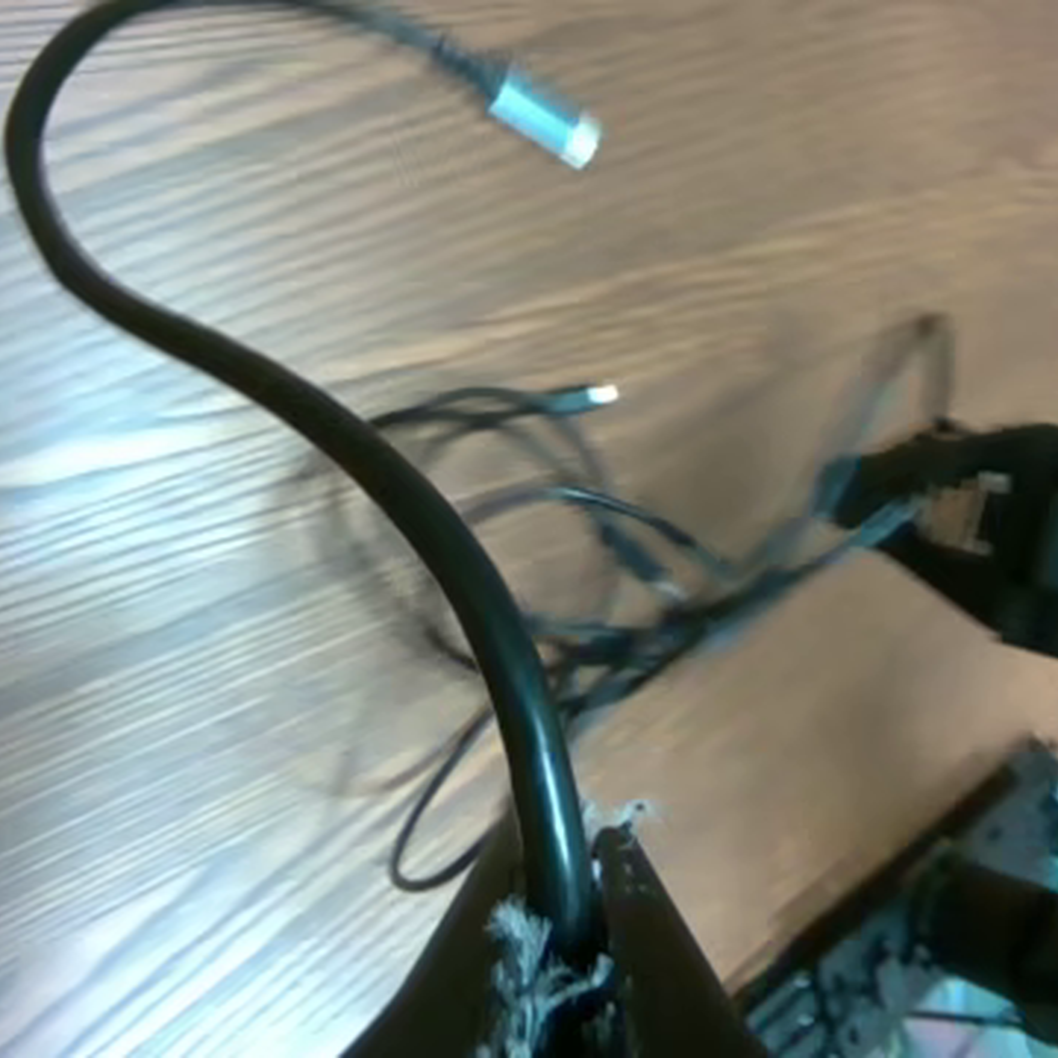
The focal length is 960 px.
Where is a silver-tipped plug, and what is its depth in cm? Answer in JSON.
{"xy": [530, 107], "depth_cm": 43.7}
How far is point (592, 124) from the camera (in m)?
0.456
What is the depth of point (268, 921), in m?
0.373
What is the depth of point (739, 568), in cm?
50.4
